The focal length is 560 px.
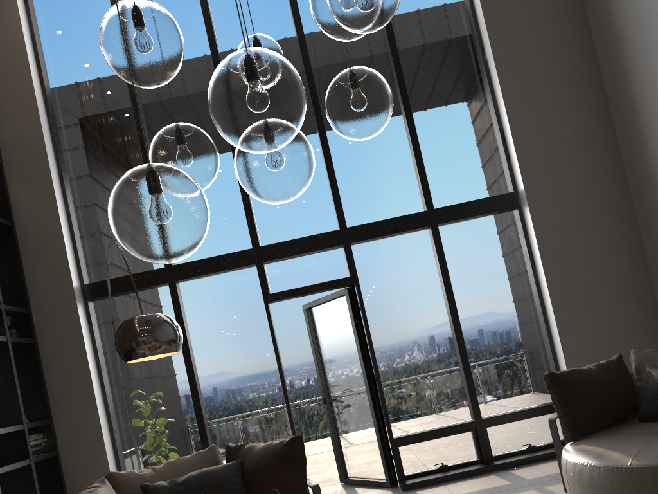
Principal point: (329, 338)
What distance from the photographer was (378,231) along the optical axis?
5388mm

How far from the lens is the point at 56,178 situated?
5.34 m

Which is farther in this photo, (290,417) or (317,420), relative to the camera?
(317,420)

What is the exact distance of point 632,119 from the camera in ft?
16.3

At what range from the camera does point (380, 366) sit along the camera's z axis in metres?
5.44

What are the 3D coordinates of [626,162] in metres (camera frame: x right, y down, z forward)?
(2.75, -1.63, 5.20)

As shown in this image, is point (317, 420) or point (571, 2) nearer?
point (571, 2)

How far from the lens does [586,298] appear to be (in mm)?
5193

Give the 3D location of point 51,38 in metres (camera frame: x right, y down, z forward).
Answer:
(-2.76, -2.97, 5.58)

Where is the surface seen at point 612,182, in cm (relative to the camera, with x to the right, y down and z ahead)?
(264, -145, 524)

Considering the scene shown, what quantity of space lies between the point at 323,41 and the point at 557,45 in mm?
2232

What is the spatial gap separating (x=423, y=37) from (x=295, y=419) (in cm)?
642

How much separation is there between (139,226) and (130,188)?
0.29 ft

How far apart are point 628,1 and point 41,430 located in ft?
20.6

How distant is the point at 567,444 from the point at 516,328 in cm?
160

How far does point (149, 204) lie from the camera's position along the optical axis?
1253 mm

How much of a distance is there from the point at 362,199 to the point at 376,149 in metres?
0.51

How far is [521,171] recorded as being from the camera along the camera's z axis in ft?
17.2

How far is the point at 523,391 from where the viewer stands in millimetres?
5425

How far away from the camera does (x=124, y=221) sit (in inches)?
50.0
